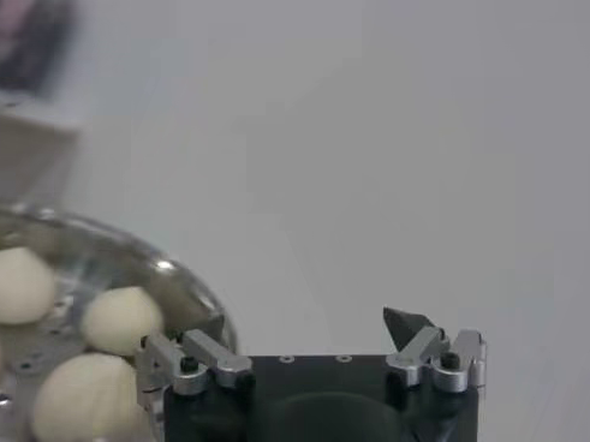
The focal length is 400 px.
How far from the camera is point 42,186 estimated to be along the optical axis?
2.995 feet

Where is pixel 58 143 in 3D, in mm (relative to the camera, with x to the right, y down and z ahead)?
(-549, -179, 904)

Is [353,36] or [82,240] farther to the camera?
[353,36]

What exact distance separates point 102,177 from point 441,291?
2.280ft

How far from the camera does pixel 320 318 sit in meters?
0.57

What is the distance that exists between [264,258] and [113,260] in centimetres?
25.8

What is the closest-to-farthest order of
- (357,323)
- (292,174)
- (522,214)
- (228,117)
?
(522,214), (357,323), (292,174), (228,117)

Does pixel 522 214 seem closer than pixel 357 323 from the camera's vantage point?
Yes

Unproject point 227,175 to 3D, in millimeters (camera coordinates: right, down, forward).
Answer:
(-116, -77, 679)

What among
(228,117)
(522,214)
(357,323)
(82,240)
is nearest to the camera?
(82,240)

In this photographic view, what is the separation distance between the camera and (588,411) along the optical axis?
1.319 ft

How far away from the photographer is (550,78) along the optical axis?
46.3 cm

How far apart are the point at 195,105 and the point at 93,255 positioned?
40.8 cm

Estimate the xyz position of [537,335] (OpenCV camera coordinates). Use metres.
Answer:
(0.266, 0.126, 0.433)

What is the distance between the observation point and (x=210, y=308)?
0.39 meters

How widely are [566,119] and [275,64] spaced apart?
0.43 meters

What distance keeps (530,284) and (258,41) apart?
0.56 m

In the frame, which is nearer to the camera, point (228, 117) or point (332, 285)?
point (332, 285)

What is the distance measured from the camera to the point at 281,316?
23.62 inches

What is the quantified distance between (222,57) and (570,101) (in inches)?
21.29

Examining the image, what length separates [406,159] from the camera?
0.55 meters

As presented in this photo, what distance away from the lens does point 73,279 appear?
40.6cm

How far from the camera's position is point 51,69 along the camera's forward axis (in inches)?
36.70
